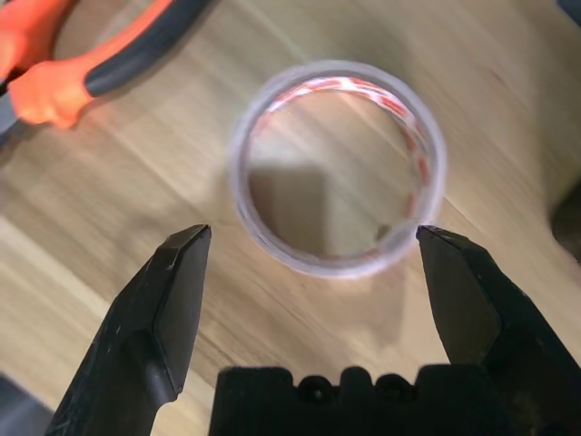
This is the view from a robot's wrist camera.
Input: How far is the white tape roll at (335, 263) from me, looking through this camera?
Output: Somewhere near 15.6 cm.
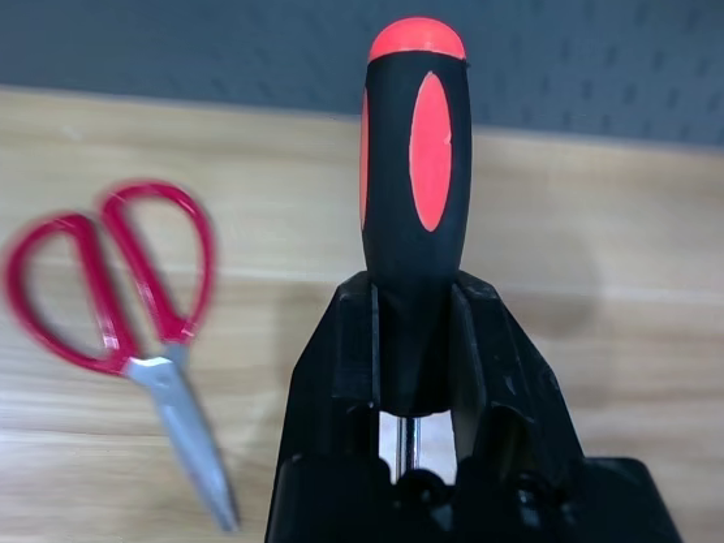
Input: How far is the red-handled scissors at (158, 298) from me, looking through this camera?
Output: Somewhere near 23.5 cm.
